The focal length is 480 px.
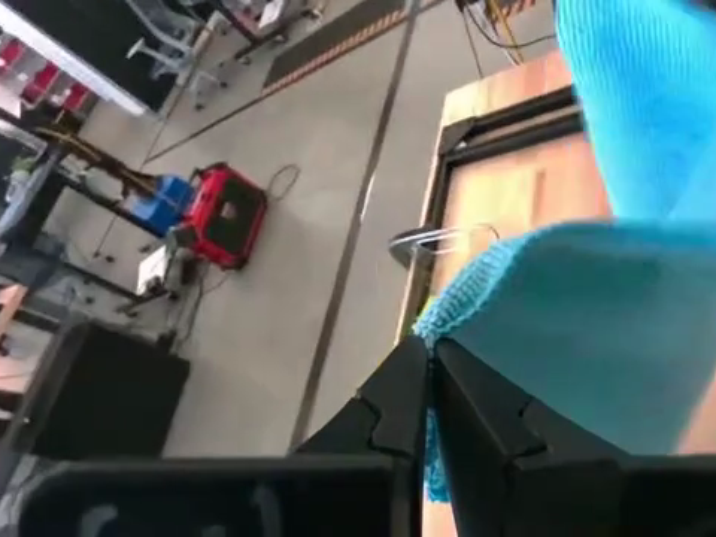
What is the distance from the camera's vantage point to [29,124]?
278.0 cm

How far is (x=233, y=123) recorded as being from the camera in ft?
13.026

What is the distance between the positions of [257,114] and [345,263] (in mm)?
2033

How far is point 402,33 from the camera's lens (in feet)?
9.501

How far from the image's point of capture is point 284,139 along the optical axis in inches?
127.70

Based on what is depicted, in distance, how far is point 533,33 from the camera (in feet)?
6.739

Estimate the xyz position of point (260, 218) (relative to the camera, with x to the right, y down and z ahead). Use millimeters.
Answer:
(-568, -293, 2874)

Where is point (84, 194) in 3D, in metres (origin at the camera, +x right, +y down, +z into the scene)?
(-1.664, -0.450, 3.025)

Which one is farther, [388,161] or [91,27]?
[91,27]

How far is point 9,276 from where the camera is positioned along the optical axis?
289.8 cm

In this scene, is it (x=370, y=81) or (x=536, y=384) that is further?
(x=370, y=81)

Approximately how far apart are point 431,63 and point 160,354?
2.076 meters

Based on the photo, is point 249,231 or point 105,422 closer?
point 105,422

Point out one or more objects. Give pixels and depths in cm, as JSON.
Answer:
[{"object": "blue towel", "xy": [443, 305], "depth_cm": 11.1}]

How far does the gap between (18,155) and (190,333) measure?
137.2 cm

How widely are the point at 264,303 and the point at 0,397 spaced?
1.442m

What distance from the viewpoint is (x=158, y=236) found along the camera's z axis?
337.9cm

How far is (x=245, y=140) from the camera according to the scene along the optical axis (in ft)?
11.971
